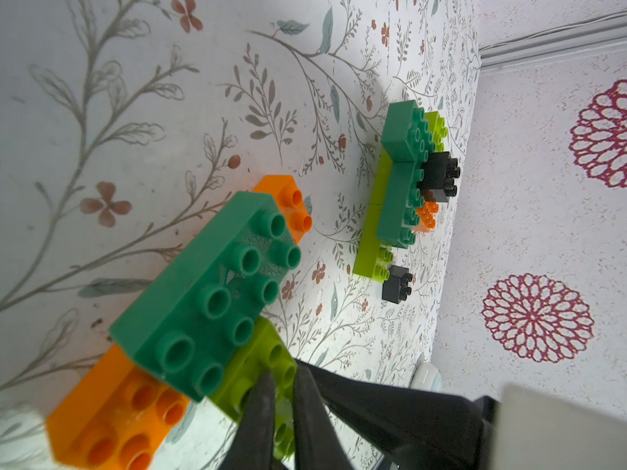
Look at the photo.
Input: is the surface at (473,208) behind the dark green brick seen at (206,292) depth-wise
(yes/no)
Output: yes
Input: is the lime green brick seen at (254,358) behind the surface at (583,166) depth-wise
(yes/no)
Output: no
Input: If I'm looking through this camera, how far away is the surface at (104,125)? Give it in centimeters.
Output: The camera is 7.8 cm from the surface at (104,125).
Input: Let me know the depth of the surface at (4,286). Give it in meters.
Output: Roughly 0.064 m.
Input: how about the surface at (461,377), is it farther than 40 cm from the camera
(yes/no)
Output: yes
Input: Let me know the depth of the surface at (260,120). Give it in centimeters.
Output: It's roughly 12.8 cm from the lens.
